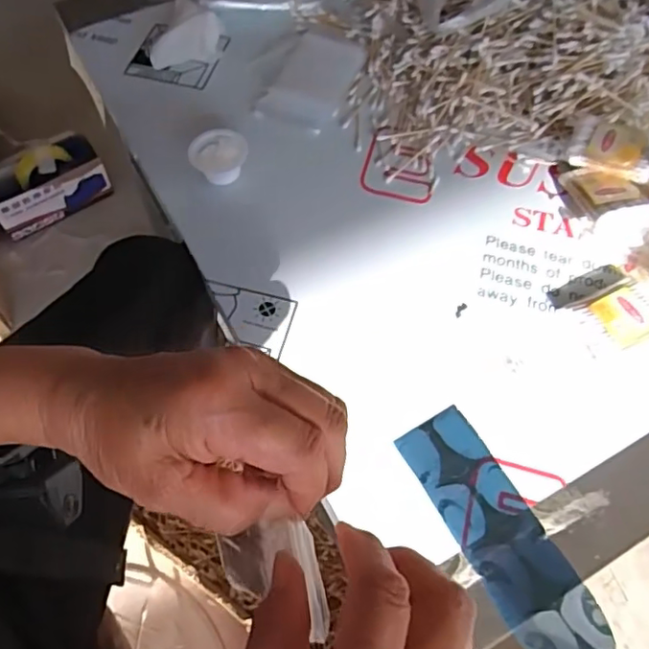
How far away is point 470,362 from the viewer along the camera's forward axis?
48.2cm

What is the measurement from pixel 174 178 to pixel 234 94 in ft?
0.382

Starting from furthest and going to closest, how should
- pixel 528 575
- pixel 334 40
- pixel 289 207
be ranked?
1. pixel 334 40
2. pixel 289 207
3. pixel 528 575

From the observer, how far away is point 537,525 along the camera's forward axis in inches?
16.84

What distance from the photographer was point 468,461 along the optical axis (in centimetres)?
44.6

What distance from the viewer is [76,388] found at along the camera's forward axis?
0.234 meters

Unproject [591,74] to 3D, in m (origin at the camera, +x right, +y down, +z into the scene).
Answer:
(0.254, -0.238, 0.562)

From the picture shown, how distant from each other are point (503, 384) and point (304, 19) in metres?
0.483

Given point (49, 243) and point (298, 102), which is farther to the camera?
point (49, 243)

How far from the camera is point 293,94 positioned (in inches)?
23.95

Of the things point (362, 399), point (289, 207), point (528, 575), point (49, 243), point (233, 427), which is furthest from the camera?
point (49, 243)

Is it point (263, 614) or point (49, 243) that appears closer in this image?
point (263, 614)

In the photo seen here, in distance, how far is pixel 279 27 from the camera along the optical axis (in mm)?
674

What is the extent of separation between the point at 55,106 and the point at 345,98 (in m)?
0.834

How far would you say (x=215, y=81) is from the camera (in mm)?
627

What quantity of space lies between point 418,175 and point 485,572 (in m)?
0.352

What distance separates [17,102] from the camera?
1185 mm

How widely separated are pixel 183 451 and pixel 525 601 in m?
0.302

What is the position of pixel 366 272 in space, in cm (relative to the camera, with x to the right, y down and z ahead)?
(3.7, -4.6, 51.7)

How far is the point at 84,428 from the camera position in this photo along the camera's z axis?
0.229 meters

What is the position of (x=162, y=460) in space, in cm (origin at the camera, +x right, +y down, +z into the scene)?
(-6.1, 5.1, 21.8)

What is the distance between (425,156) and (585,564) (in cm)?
37.6

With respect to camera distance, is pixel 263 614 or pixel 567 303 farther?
pixel 567 303
